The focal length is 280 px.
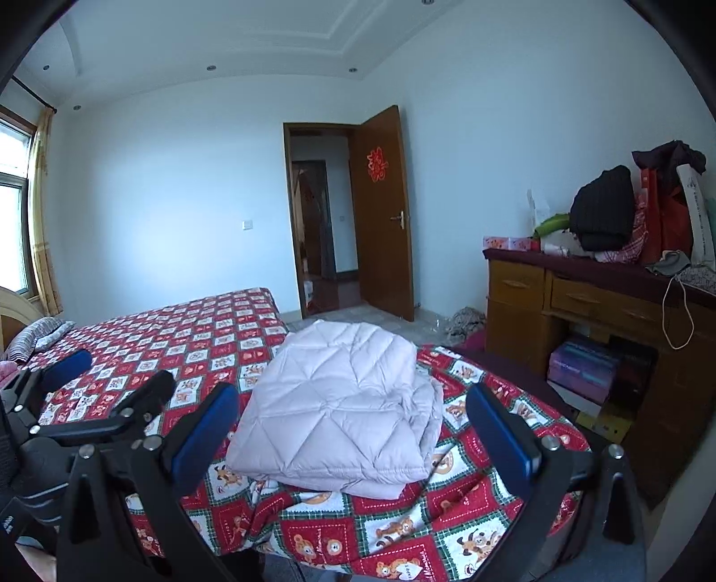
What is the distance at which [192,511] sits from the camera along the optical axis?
0.898ft

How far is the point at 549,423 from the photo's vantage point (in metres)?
0.349

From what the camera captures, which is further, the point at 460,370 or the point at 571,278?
the point at 571,278

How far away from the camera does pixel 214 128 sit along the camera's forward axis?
2.006 meters

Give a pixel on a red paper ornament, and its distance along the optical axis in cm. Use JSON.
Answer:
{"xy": [375, 166], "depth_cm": 241.4}

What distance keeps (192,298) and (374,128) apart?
7.825 feet

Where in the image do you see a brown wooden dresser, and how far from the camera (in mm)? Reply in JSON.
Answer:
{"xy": [582, 309], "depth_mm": 699}

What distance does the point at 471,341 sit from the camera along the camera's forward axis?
4.858 feet

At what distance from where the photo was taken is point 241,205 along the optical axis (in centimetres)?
233.4

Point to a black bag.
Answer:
(602, 208)

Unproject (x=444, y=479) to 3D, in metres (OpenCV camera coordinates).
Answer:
(0.133, 0.247, 0.316)

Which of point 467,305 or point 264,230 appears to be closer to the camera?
point 467,305

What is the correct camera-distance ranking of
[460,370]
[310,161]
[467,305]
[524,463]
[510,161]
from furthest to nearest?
[310,161] → [467,305] → [510,161] → [460,370] → [524,463]

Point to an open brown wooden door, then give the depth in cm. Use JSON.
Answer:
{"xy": [381, 215], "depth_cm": 255.0}

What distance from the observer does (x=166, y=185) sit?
195.7cm

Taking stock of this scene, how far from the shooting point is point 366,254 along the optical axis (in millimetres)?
3018

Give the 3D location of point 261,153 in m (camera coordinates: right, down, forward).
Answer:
(-0.866, -1.471, 2.278)

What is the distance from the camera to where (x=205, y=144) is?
2.018 metres

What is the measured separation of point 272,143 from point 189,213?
104.8 cm

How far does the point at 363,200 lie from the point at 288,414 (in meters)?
2.754

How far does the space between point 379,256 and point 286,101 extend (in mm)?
1953
